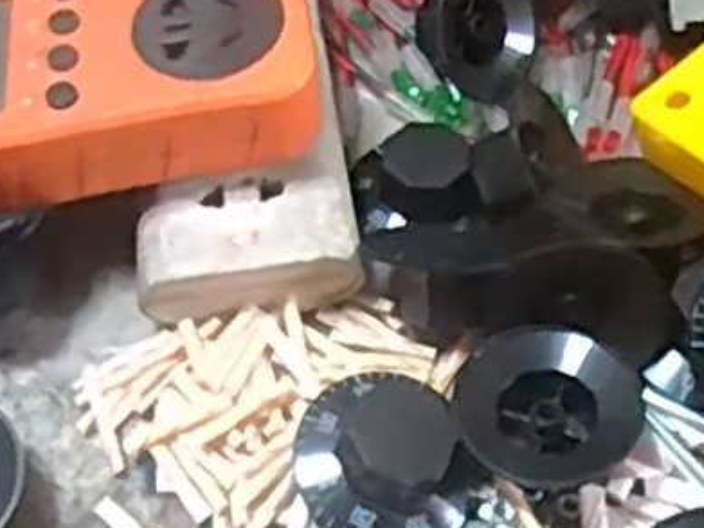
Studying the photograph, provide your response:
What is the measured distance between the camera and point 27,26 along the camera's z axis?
31.9 cm

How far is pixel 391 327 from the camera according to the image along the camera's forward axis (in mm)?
339

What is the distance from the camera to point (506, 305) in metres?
0.317

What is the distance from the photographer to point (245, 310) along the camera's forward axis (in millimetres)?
331

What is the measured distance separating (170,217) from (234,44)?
5.3 cm

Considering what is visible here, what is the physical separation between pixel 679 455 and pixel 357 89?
0.526 ft

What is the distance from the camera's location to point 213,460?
30.7cm

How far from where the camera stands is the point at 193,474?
1.009ft

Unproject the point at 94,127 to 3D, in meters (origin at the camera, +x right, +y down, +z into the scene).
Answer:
(-0.068, -0.036, 0.301)

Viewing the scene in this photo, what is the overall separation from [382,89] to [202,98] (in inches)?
3.86

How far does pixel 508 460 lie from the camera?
0.962 feet

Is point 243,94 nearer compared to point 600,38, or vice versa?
point 243,94

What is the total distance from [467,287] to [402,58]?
10.3cm

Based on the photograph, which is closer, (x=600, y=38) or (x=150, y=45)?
(x=150, y=45)

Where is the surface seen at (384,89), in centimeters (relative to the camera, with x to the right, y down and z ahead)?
(1.1, -6.0, 38.6)

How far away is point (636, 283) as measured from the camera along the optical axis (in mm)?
317

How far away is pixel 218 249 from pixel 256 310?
23mm

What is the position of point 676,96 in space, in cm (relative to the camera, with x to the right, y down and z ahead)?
(9.6, -4.9, 33.3)

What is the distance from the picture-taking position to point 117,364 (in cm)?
32.3

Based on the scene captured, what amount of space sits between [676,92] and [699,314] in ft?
0.230
